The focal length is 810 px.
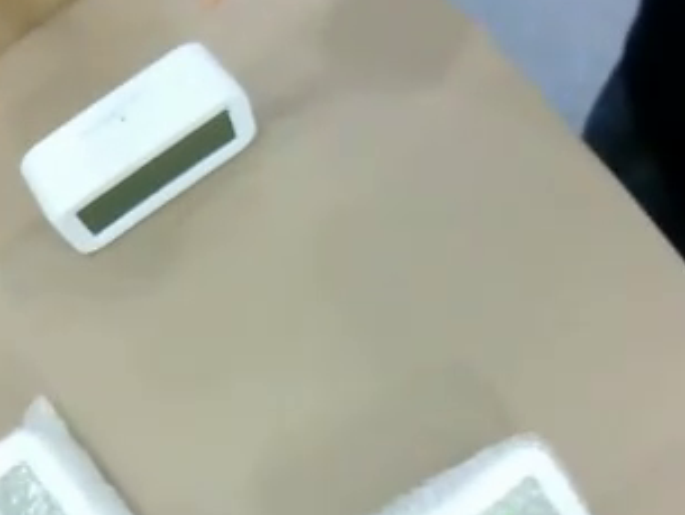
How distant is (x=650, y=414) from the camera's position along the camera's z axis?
18.63 inches

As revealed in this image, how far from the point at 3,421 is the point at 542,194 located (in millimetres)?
368

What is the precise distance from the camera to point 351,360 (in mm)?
483

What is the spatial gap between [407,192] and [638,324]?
0.17m

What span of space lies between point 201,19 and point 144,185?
0.15 m

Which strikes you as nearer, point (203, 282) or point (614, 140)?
point (203, 282)

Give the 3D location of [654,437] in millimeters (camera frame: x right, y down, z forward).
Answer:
(193, 105, 469)

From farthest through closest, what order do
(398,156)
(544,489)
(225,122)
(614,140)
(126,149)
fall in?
(614,140)
(398,156)
(225,122)
(126,149)
(544,489)

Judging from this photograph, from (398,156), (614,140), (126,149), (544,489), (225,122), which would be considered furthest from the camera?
(614,140)

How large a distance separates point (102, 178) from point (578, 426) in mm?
312

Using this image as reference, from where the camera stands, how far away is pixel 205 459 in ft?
1.53

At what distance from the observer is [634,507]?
1.501ft

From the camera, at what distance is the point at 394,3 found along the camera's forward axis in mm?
557

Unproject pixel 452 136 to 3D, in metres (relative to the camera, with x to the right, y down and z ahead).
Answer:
(0.072, -0.079, 0.526)

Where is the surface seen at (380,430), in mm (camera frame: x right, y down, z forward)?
(23, 100, 471)

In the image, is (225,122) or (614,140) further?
(614,140)

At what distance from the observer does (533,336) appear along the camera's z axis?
487 mm

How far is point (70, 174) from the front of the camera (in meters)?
0.44

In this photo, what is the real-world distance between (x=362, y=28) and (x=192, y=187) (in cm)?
16.2

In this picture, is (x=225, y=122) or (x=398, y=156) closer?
(x=225, y=122)

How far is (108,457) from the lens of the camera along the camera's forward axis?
1.529 ft

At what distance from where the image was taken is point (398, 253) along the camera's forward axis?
50.3 centimetres

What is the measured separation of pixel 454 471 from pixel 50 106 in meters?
0.36
